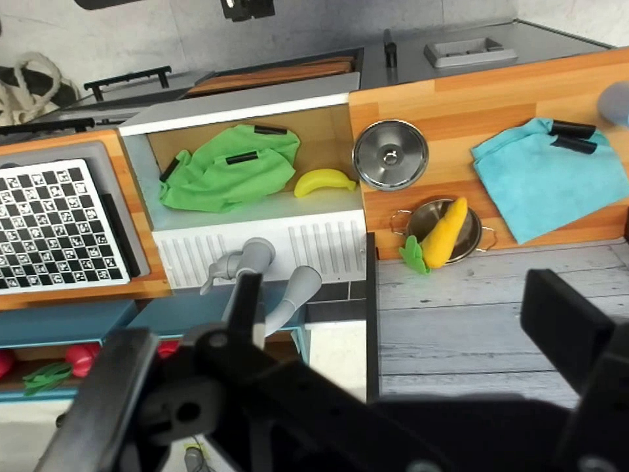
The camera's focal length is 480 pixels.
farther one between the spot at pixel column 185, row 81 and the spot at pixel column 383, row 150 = spot at pixel column 185, row 81
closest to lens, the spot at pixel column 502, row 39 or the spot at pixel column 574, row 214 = spot at pixel column 574, row 214
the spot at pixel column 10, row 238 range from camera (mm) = 745
